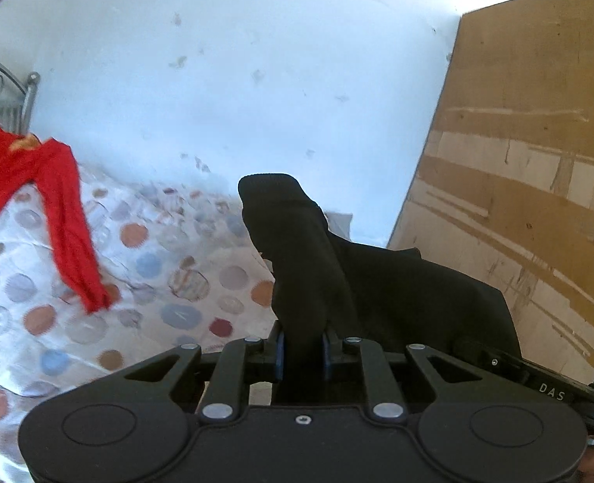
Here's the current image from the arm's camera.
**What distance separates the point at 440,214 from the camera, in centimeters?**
128.6 cm

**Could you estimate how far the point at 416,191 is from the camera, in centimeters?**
151.9 cm

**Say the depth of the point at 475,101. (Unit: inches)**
44.2 in

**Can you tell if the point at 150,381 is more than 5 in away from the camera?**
No

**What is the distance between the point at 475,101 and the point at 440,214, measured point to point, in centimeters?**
62.4 cm

